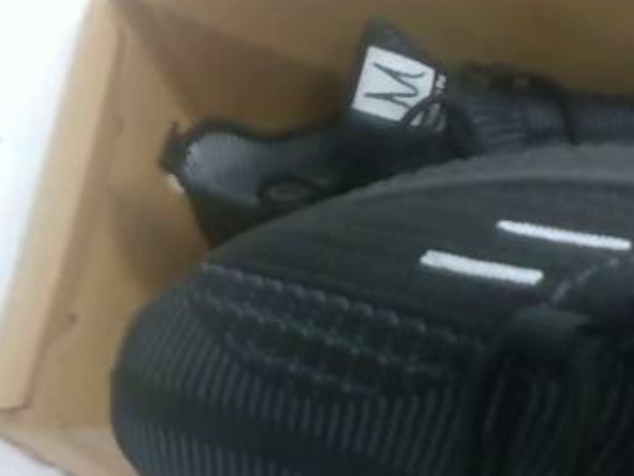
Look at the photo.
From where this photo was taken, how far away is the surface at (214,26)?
I'd estimate 0.515 m.
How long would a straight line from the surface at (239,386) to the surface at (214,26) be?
Somewhere around 0.369 m.
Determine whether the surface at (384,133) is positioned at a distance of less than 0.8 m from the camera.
yes
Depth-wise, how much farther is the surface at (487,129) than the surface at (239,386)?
0.282 m.
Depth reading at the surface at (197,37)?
Roughly 0.523 m from the viewpoint.
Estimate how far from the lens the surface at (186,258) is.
Around 0.551 m.
